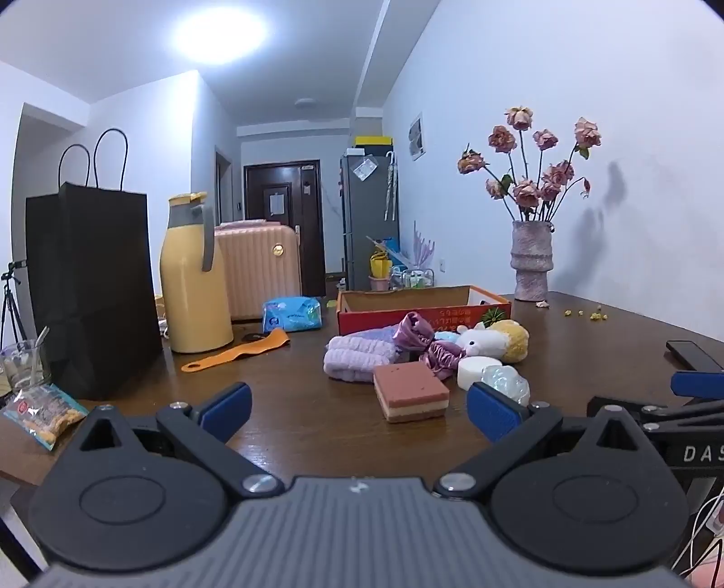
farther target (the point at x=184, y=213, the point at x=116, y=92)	the point at x=116, y=92
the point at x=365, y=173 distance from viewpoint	3.24 metres
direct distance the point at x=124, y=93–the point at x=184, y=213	3.30 metres
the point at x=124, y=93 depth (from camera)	2.29 metres
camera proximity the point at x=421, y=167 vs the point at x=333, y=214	the point at x=421, y=167
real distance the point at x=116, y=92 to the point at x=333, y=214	3.48 metres
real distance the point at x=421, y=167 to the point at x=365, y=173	0.90 metres
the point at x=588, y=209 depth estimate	0.86 metres
